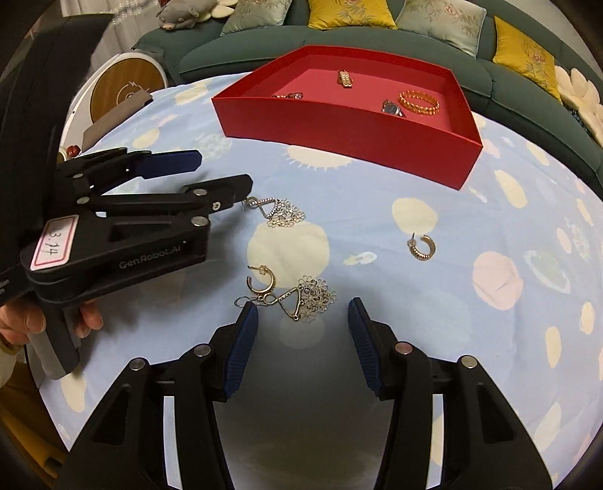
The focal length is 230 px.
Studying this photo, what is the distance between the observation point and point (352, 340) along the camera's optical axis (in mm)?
115

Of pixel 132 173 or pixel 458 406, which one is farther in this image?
pixel 132 173

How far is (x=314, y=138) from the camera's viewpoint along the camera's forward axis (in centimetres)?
18.6

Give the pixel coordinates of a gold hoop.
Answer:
(260, 283)

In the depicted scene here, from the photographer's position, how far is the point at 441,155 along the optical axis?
143 mm

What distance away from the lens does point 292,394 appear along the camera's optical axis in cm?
10.4

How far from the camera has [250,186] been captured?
14.9 cm

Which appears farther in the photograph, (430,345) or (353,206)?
(353,206)

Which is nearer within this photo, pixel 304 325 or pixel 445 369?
pixel 445 369

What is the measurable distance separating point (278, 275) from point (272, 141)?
139 mm

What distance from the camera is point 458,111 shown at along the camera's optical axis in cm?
18.2

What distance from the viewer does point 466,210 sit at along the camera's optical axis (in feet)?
0.493

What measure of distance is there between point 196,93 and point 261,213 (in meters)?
0.333

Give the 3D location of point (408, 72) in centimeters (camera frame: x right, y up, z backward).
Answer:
(16.7, 26.9, -26.0)

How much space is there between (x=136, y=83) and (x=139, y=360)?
1.296 meters

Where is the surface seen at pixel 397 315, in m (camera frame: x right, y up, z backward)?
(0.054, -0.040, -0.119)

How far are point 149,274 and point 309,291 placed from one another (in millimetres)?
87

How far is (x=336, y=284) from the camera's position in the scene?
133 millimetres
